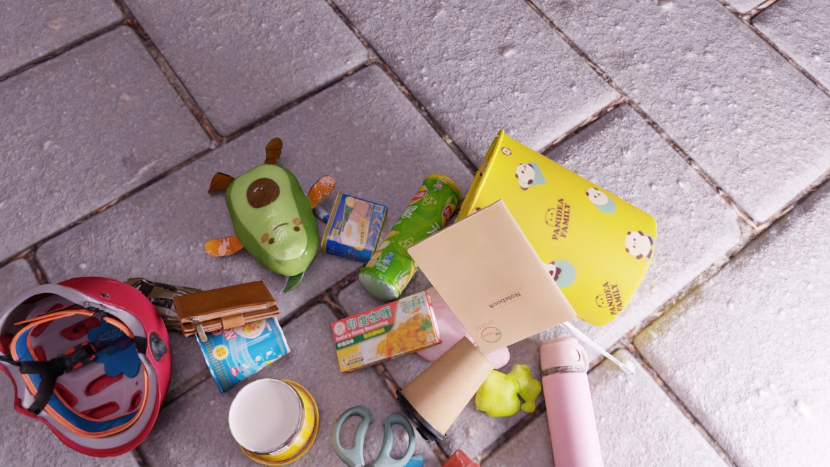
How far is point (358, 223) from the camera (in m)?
0.920
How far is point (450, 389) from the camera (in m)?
0.786
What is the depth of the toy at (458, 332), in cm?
89.6
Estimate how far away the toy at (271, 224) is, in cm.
93.4
